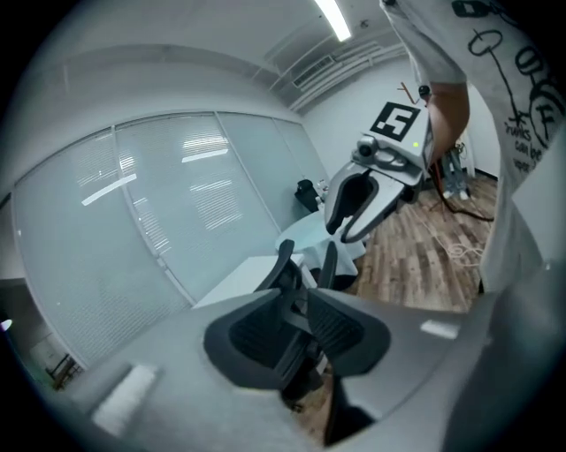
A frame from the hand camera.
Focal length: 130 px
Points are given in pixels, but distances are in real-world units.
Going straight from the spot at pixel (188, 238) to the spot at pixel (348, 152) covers 3.32 meters.
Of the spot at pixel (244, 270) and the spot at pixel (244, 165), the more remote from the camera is the spot at pixel (244, 165).
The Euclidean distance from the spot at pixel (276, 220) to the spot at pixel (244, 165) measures 0.76 meters.
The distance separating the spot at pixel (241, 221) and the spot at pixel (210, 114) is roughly 1.39 meters.
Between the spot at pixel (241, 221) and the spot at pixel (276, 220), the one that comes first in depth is the spot at pixel (241, 221).
